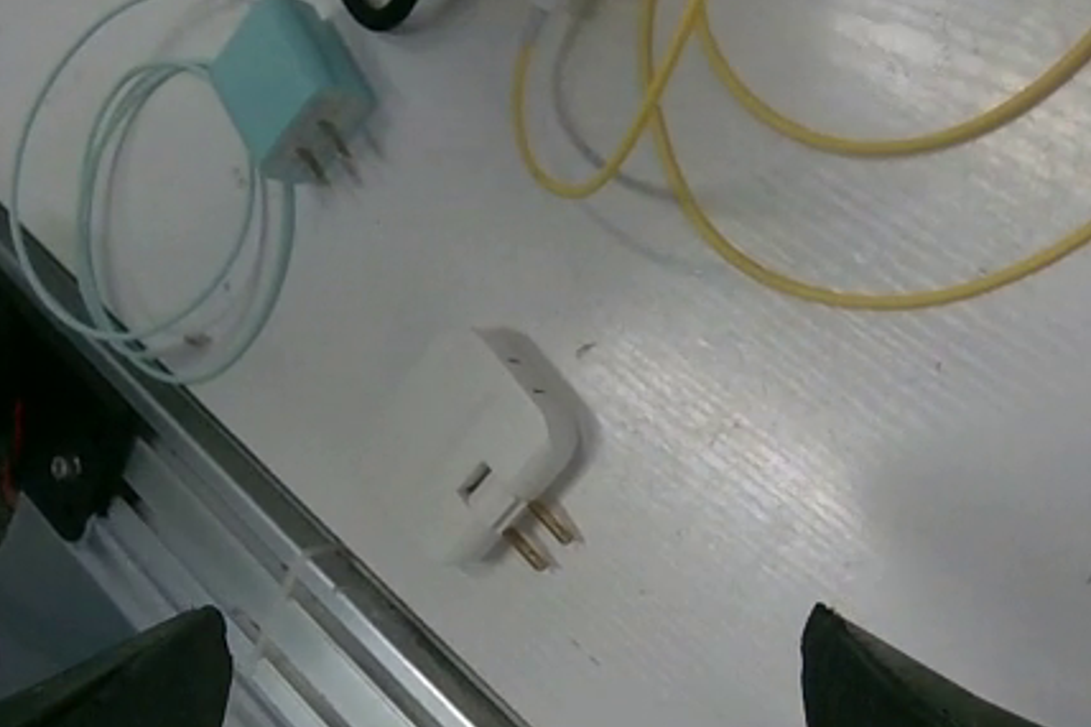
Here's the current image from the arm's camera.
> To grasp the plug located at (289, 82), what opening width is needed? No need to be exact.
4cm
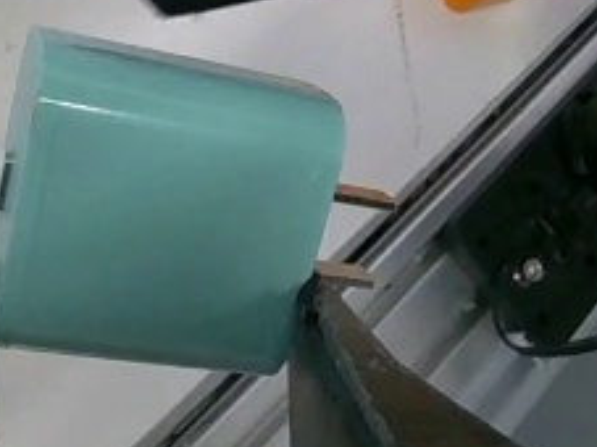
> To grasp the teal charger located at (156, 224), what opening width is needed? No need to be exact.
4cm
